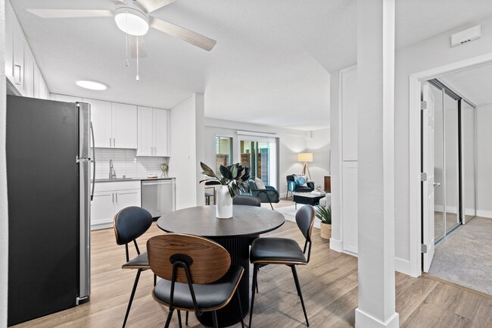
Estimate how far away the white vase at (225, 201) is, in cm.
189.8
